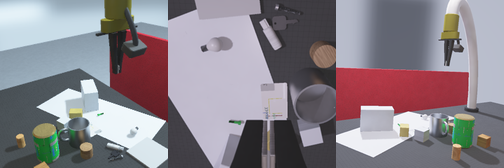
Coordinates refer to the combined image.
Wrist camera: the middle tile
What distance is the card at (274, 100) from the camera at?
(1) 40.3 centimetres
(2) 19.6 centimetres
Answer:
1
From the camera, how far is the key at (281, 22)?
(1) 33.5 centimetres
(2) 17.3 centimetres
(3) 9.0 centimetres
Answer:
1
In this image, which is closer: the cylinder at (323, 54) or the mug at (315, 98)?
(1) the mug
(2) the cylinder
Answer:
2
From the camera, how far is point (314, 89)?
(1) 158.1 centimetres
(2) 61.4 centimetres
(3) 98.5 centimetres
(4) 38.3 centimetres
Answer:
4
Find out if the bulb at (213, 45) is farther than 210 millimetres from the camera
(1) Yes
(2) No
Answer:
1
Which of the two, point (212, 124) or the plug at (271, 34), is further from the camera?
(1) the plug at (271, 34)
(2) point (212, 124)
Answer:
2
